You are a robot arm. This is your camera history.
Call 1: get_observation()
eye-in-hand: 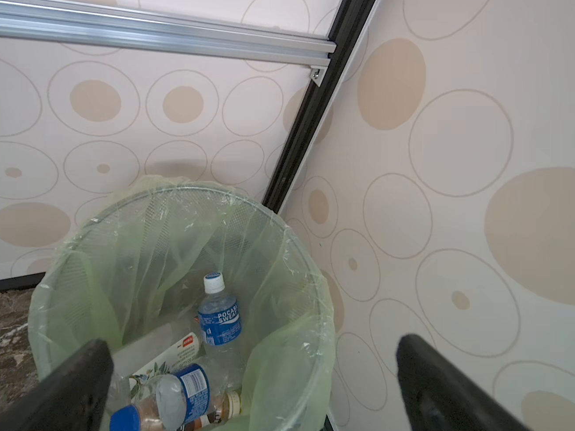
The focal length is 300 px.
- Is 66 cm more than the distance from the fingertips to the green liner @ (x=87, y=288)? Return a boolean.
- True
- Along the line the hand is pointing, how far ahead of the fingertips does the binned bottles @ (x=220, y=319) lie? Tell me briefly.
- About 24.7 cm.
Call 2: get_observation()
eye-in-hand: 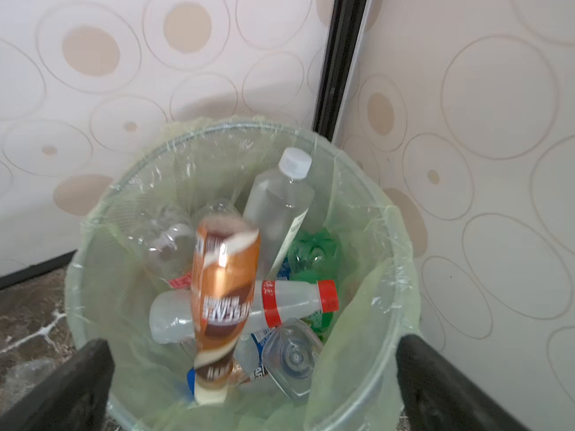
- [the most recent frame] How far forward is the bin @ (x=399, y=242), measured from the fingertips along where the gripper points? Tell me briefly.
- The bin @ (x=399, y=242) is 12.4 cm ahead.
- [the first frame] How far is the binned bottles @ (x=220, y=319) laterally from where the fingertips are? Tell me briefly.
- Something like 4.6 cm left.
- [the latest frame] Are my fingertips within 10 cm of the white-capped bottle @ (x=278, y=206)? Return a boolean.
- False
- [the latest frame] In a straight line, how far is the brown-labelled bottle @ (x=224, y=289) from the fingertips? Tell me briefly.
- Roughly 15.3 cm.
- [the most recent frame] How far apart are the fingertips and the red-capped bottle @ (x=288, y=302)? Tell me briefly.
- About 22.2 cm straight-line.
